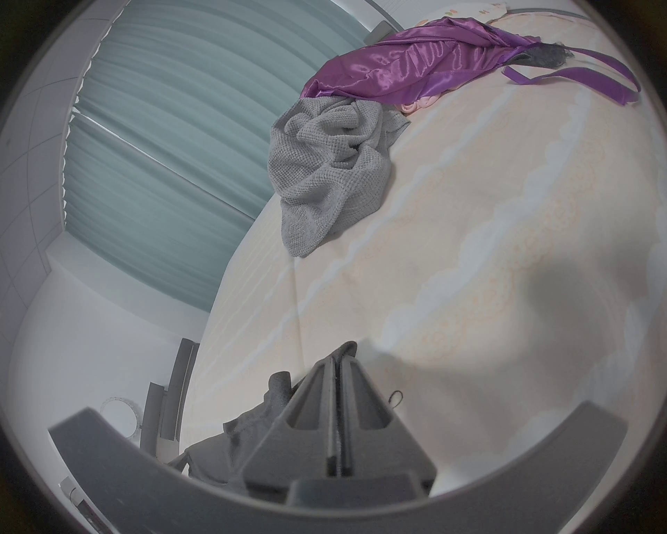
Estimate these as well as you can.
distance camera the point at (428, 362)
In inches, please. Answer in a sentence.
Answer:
Along the camera's viewing axis, the point at (428, 362) is 2.7 inches out.
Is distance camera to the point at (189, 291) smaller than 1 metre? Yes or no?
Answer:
No.
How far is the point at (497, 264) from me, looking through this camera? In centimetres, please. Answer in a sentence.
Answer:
Along the camera's viewing axis, the point at (497, 264) is 6.2 centimetres out.
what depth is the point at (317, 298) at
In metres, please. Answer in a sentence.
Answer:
From the lens, the point at (317, 298) is about 0.157 metres away.
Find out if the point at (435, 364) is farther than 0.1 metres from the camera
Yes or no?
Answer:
No.
